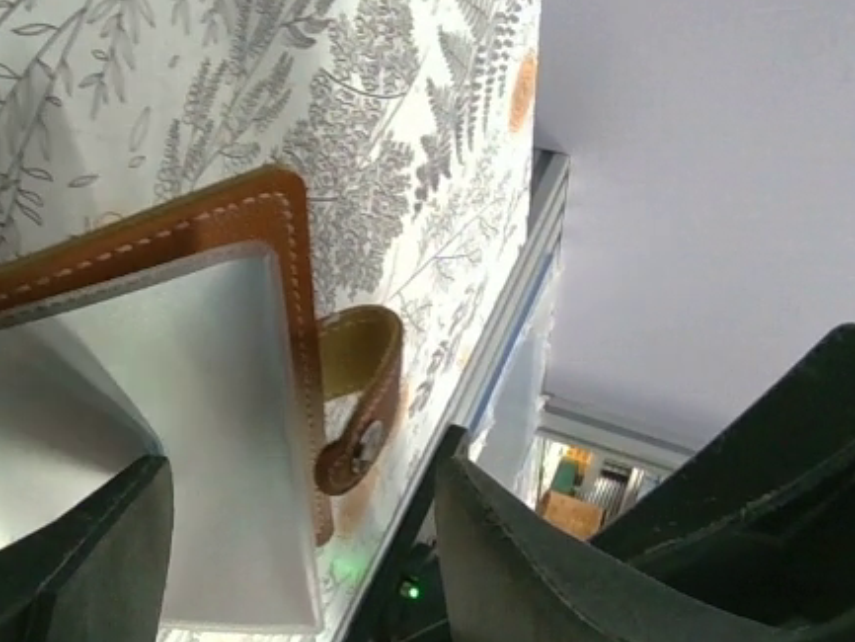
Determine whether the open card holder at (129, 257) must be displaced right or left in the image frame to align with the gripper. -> right
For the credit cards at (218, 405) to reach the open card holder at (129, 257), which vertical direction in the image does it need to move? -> up
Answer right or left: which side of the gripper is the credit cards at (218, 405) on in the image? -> left
